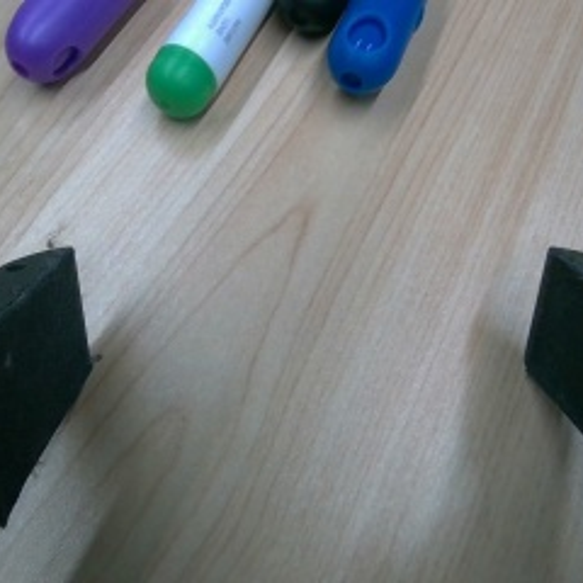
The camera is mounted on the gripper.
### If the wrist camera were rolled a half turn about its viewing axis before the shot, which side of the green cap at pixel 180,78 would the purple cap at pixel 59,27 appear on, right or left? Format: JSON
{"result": "right"}

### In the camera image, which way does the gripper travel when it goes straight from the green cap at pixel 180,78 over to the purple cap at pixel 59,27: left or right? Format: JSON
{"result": "left"}

